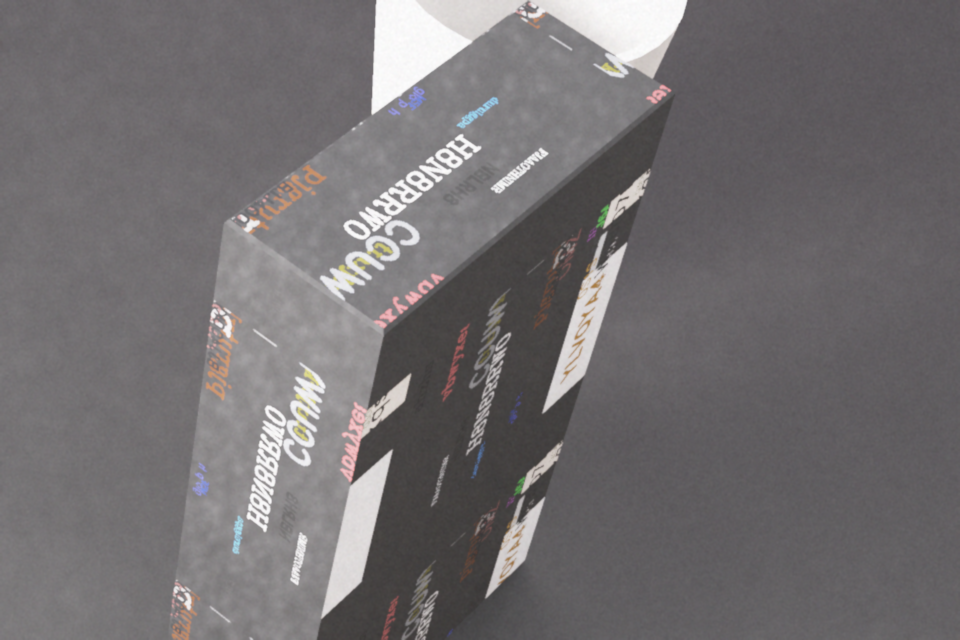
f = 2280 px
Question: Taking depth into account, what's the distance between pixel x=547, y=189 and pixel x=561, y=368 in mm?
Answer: 82

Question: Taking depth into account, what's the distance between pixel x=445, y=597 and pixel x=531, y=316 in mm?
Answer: 99

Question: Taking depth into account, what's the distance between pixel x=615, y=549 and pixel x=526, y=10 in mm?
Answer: 174

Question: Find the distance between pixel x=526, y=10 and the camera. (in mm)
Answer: 477

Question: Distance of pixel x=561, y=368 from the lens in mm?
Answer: 515

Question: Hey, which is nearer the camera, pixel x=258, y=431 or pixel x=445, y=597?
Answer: pixel x=258, y=431

